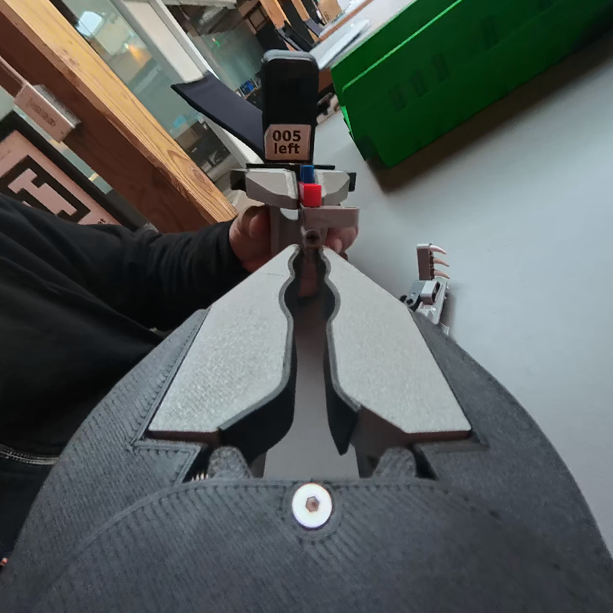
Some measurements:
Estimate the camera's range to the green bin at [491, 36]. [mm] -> Around 278 millimetres.
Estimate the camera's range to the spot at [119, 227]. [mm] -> Around 395 millimetres.
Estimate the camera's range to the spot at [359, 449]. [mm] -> Around 76 millimetres.
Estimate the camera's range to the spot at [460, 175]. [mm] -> Around 281 millimetres.
